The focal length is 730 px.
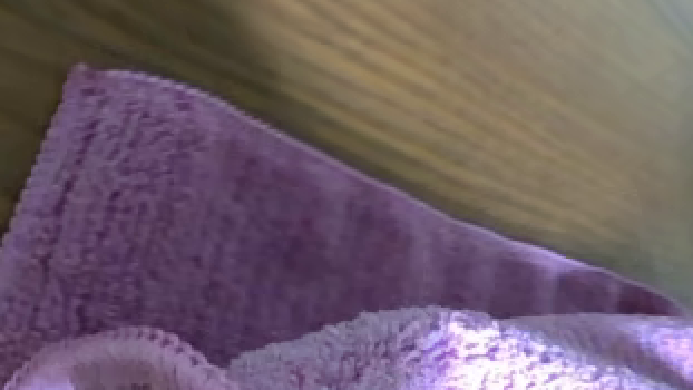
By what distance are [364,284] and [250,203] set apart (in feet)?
0.144

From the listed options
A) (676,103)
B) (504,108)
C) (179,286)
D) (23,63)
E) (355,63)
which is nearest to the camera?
(23,63)

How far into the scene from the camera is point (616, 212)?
0.318 metres

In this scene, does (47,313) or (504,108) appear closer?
(47,313)

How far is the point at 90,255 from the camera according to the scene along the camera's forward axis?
0.454 ft

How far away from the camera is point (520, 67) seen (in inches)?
10.09

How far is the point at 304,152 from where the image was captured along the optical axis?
177mm

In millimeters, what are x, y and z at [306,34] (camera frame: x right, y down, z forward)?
(-10, -40, 181)

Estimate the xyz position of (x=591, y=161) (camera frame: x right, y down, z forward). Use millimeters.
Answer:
(97, -14, 299)

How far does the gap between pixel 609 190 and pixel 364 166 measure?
6.05 inches

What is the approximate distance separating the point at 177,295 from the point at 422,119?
97 millimetres

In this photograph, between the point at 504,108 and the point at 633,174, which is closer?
the point at 504,108

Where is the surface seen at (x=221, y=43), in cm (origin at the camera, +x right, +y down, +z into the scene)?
(-2.9, -3.5, 16.2)

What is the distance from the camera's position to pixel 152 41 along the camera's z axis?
0.149 metres

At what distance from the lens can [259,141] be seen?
16.6 cm

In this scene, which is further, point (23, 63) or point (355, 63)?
point (355, 63)

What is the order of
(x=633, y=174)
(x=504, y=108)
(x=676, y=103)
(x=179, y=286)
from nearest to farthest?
1. (x=179, y=286)
2. (x=504, y=108)
3. (x=633, y=174)
4. (x=676, y=103)

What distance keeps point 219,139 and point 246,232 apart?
0.023 metres

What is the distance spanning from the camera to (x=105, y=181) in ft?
0.458

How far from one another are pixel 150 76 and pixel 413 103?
3.54 inches

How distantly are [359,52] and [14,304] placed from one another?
0.361 feet

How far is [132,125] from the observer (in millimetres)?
143

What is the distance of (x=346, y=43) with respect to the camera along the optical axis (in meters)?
0.192
